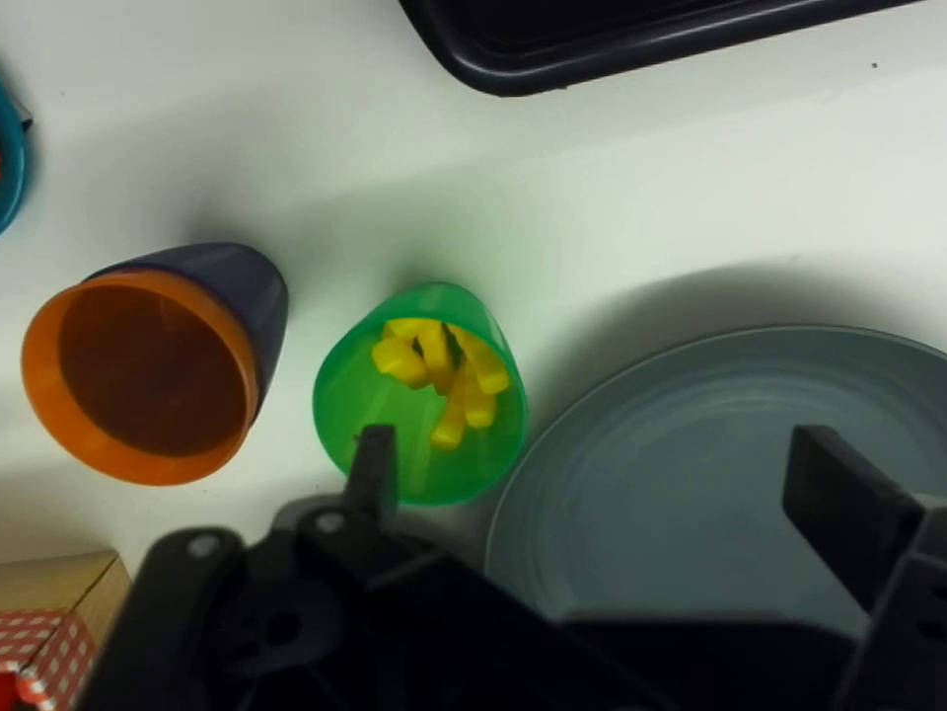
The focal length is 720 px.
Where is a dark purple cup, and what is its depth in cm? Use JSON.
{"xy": [247, 280], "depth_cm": 27.6}
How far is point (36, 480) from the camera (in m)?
0.385
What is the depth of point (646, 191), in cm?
29.8
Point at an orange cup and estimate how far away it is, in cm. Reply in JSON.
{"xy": [46, 365], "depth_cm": 25.0}
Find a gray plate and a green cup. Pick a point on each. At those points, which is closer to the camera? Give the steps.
Gray plate: at (692, 444), depth: about 33.8 cm
Green cup: at (347, 399), depth: about 28.0 cm
Compare the depths: 28.0 < 33.8
Closer: green cup
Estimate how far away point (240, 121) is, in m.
0.299
